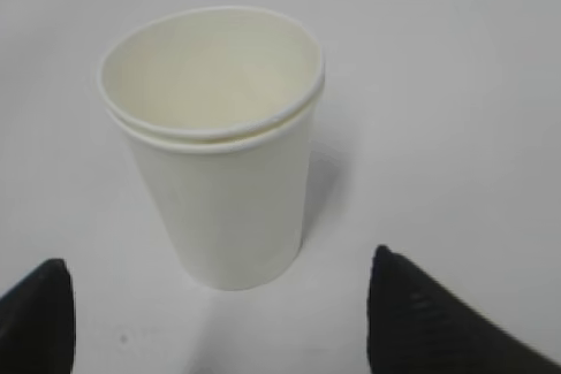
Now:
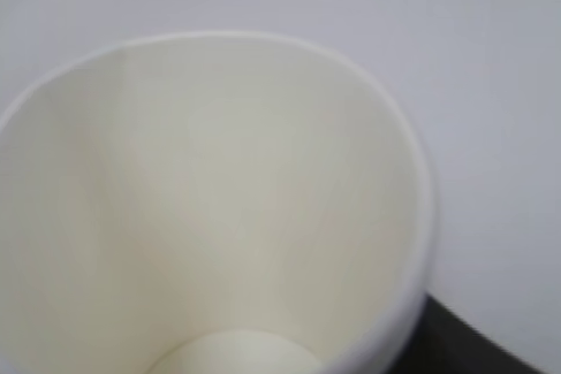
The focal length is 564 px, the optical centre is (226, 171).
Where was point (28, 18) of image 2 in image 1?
out of view
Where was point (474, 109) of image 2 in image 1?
[367, 39]
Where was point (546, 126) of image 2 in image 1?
[411, 46]
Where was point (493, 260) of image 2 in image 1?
[372, 124]
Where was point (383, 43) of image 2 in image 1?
out of view
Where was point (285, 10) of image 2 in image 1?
out of view
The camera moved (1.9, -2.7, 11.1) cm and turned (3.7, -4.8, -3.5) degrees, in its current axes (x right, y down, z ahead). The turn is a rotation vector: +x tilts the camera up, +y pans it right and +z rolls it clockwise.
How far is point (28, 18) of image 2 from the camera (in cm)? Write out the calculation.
Same point in image 1: out of view, so can't triangulate
Depth by eye ~ 37.2 cm
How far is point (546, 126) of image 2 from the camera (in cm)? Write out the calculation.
Same point in image 1: (411, 46)
Lens distortion: small
Without the rotation = (411, 46) rotated by (-3.7, 4.8, 3.5) degrees = (469, 93)
Disparity in x = 469 - 546 = -77 px
Pixels from centre = 469 - 226 = 243 px
Depth = (focal length * move right - pixels from centre * move ahead) / disparity = (564 * 1.9 - 243 * 11.1) / (-77) = (1071.6 - 2697.3) / (-77) = -1625.7 / (-77) = 21.1 cm
